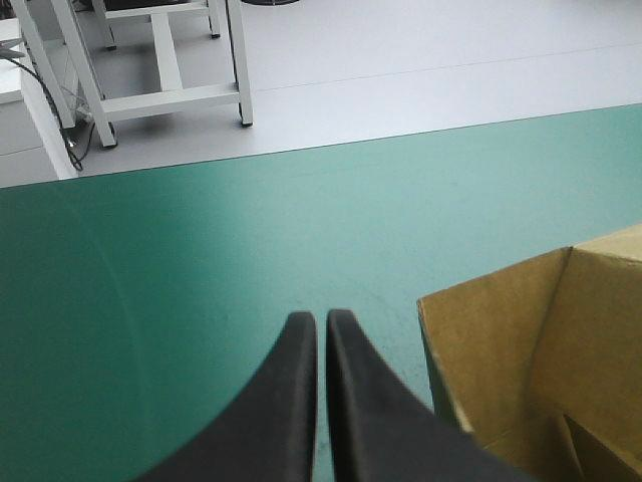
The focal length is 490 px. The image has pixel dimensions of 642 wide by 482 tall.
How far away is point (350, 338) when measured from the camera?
10.0 centimetres

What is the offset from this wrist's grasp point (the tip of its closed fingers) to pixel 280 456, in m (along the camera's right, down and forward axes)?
(-0.006, -0.001, -0.057)

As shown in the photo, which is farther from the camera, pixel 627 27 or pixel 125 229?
pixel 627 27

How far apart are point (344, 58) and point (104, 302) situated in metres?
2.309

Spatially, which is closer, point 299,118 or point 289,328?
point 289,328

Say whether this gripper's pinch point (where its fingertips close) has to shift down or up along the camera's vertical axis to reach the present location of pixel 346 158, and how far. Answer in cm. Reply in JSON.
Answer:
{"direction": "up", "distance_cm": 10.6}

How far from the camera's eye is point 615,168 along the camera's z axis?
0.614 metres

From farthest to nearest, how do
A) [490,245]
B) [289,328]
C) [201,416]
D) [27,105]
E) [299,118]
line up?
[299,118], [27,105], [490,245], [201,416], [289,328]

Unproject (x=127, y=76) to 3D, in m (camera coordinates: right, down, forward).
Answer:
(-0.939, -0.689, 2.475)

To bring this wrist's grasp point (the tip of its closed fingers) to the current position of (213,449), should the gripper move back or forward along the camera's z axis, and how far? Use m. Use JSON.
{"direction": "back", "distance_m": 0.055}

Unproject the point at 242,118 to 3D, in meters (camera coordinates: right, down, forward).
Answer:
(-0.321, -0.414, 2.116)

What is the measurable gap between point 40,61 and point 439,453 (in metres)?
1.998

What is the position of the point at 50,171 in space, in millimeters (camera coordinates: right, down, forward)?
(-821, -138, 1542)

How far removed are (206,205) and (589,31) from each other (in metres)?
2.910

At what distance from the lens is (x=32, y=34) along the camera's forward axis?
1.658 metres

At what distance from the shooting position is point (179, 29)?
2.926 metres

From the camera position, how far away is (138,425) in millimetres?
384

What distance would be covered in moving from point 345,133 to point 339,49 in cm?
80.5

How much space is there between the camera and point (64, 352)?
1.423 feet

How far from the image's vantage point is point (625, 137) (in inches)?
26.13

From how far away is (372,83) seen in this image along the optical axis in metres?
2.375

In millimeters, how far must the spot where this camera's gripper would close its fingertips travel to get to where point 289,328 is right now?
20

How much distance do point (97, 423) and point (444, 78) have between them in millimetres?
2309

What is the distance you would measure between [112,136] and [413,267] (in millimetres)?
1791

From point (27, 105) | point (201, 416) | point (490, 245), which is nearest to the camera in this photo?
point (201, 416)

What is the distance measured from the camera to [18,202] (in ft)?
1.932

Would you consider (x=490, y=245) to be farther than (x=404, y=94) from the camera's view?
No
